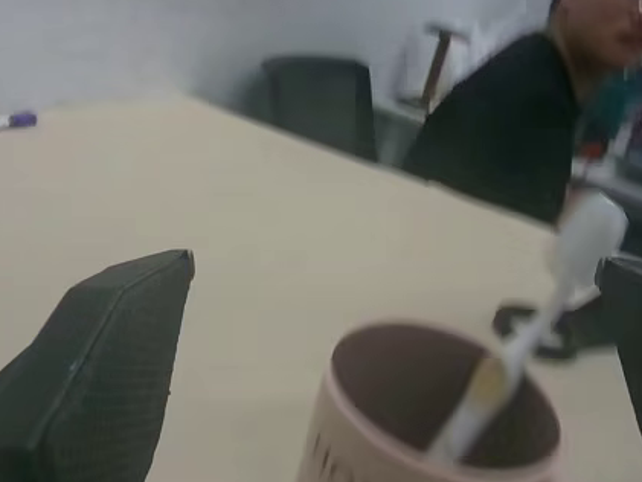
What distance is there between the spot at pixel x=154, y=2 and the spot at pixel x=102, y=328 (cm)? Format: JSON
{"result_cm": 83.0}
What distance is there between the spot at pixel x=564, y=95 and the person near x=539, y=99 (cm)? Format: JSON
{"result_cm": 4.4}
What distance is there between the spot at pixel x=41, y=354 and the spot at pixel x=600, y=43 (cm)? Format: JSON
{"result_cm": 95.1}
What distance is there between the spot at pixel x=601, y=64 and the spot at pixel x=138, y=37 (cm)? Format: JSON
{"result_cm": 66.5}
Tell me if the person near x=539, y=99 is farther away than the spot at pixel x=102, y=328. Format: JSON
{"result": true}
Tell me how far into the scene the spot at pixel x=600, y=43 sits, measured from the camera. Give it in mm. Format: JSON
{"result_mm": 853}
